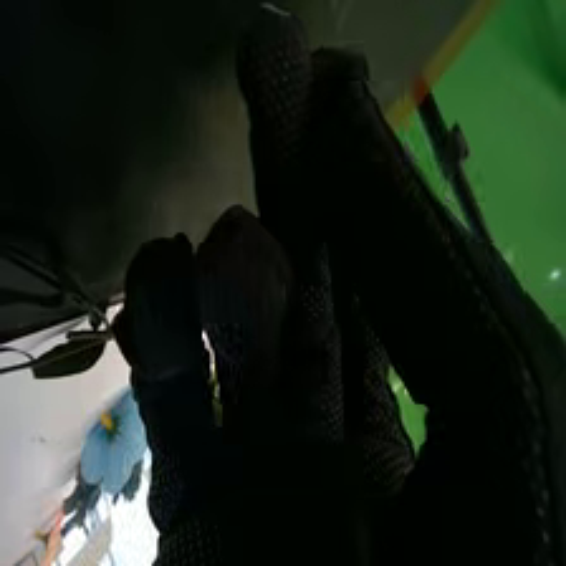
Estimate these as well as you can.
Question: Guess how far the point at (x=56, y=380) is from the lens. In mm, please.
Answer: Somewhere near 133mm.

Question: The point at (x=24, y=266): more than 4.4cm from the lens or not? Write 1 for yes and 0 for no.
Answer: 1

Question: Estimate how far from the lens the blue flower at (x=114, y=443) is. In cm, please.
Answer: Close to 20.8cm.

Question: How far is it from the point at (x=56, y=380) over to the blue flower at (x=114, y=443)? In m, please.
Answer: Just about 0.087m.

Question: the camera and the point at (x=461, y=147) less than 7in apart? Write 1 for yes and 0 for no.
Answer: 0

